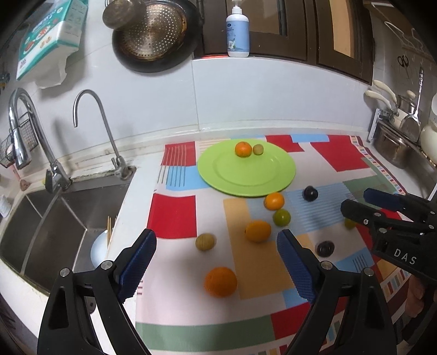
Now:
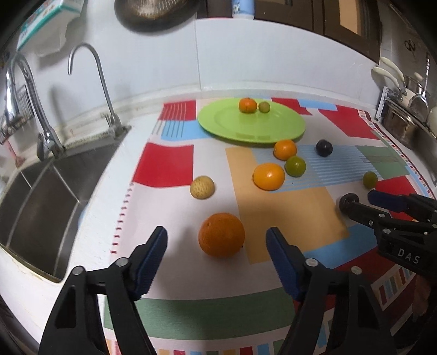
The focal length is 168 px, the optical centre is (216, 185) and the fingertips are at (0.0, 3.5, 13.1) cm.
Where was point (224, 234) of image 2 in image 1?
[222, 284]
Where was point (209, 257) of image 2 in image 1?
[211, 297]
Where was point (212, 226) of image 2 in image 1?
[213, 279]
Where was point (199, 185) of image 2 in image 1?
[202, 242]
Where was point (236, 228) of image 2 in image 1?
[231, 280]
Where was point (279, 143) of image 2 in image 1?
[269, 196]
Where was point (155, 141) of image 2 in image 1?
[161, 191]
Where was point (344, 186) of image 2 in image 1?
[325, 230]
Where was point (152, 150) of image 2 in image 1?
[160, 202]
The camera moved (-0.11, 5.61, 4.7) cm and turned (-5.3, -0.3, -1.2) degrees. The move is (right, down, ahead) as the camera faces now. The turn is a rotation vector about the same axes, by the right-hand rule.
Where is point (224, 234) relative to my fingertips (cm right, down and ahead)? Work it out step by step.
Same point in image 1: (222, 284)
Lens distortion: too large to triangulate
Estimated depth ≈ 12.5 cm
Right of the camera ≈ 0.6 cm
Down from the camera ≈ 3.8 cm
Offset = (right, down, depth) − fingertips = (0.6, 3.8, 12.5) − (0.0, 3.5, 13.1) = (0.6, 0.3, -0.6) cm
Between the fingers? yes
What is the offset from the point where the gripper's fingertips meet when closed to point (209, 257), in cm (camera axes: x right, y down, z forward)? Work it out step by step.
Same point in image 1: (211, 297)
Lens distortion: too large to triangulate
Estimated depth ≈ 14.3 cm
Right of the camera ≈ -0.7 cm
Down from the camera ≈ 6.6 cm
Offset = (right, down, depth) − fingertips = (-0.7, 6.6, 14.3) − (0.0, 3.5, 13.1) = (-0.7, 3.1, 1.2) cm
Between the fingers? no
